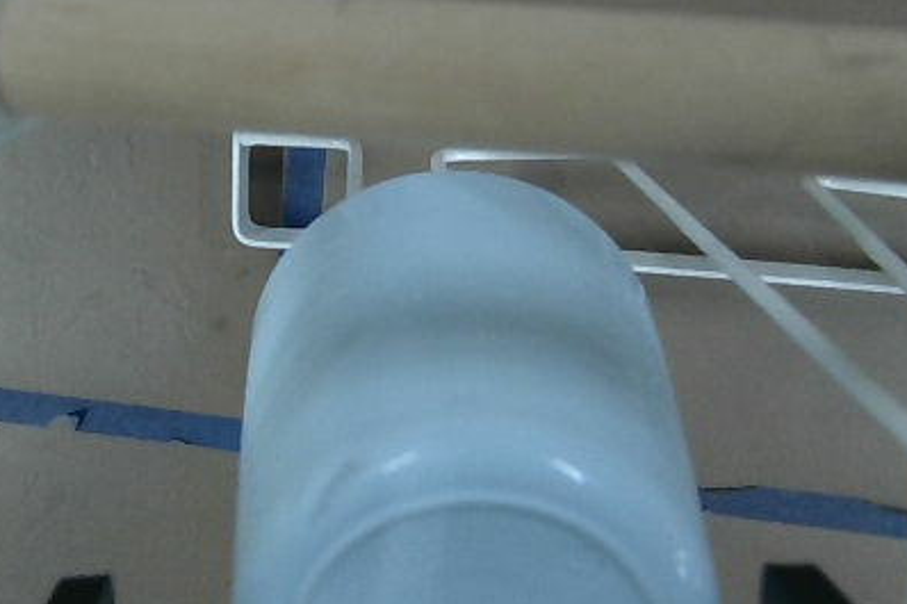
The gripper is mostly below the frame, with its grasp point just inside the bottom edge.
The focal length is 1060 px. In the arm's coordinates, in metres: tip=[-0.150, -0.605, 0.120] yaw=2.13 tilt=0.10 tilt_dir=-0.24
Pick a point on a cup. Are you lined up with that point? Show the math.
Cup: pixel (477, 577)
Going straight down, the gripper lands at: (431, 593)
Offset right in the picture: about 0.005 m
Offset up in the picture: about 0.024 m
Picture right, in the arm's axes = (cos(yaw), sin(yaw)) = (cos(2.13), sin(2.13)) = (-0.531, 0.848)
Picture up, in the arm's axes = (-sin(yaw), cos(yaw)) = (-0.848, -0.531)
Move = offset right * picture right + offset up * picture up = 0.005 * (-0.531, 0.848) + 0.024 * (-0.848, -0.531) = (-0.023, -0.009) m
Goal = tip + move = (-0.150, -0.605) + (-0.023, -0.009) = (-0.173, -0.614) m
Length of the move = sqrt((-0.023)^2 + (-0.009)^2) = 0.025 m
Lined up (within 0.02 m)? 0.025 >= 0.02, so no
